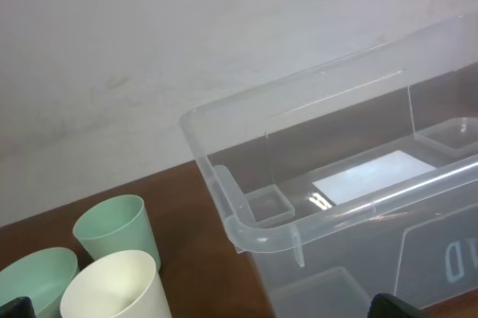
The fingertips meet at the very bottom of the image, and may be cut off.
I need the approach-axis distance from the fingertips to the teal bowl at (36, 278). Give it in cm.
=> 25.5cm
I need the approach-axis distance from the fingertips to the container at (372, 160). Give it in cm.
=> 35.4cm
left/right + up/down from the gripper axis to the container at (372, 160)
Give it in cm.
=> Right 21.7cm, down 8.8cm
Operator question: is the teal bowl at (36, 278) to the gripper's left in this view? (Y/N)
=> Y
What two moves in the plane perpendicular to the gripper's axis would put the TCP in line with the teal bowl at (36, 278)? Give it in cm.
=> Left 20.5cm, down 20.3cm
